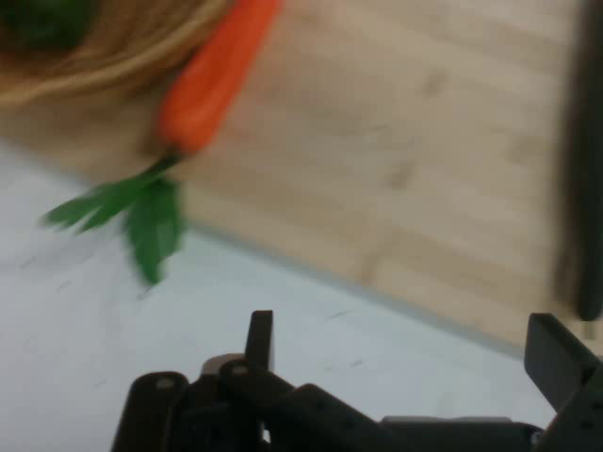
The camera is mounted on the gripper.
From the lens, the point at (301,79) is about 399 mm away.
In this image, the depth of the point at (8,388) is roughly 369 mm.
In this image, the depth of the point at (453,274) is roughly 381 mm.
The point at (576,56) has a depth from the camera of 405 mm.
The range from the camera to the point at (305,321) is 378 mm.
